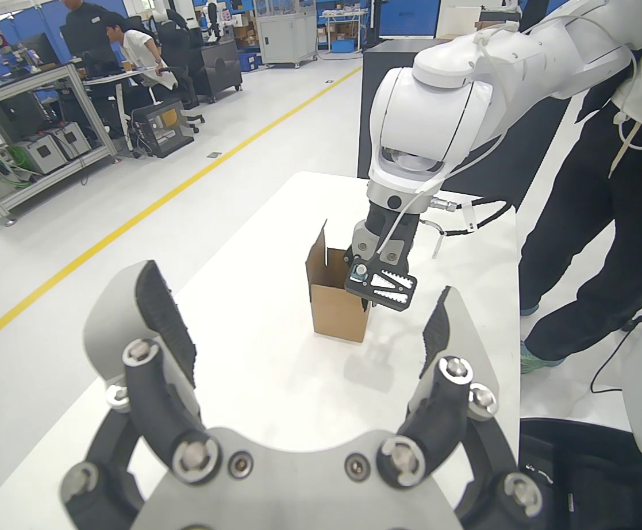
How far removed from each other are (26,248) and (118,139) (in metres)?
1.712

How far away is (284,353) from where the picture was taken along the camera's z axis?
17.34 inches

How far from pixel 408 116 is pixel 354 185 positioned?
531 millimetres

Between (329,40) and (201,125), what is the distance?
4614 millimetres

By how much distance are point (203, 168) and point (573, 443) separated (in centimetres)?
275.5

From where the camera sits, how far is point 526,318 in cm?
125.5

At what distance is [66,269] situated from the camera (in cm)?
154.0

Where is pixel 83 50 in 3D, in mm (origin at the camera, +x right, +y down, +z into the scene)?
(-2081, -1906, 2124)

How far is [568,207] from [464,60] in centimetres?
82.3

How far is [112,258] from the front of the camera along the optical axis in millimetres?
1600

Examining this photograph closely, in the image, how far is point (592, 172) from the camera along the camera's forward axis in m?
0.714

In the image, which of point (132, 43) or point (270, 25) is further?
point (270, 25)

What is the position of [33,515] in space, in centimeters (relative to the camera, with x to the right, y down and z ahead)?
(-37.2, 32.5, 27.3)

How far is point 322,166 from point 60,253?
2022 mm

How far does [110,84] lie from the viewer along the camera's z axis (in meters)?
2.431

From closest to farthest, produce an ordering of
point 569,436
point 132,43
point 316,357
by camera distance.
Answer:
point 316,357 → point 569,436 → point 132,43

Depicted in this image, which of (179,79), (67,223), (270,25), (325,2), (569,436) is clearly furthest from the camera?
(325,2)

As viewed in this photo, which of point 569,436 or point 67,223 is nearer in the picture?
point 569,436

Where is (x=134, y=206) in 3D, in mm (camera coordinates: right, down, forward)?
(-1445, -462, 2006)

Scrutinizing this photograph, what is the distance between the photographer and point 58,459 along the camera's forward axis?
323 millimetres

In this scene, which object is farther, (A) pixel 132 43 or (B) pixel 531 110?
(A) pixel 132 43

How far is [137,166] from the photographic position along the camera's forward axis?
250.9 cm

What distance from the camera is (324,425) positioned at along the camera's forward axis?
0.361m
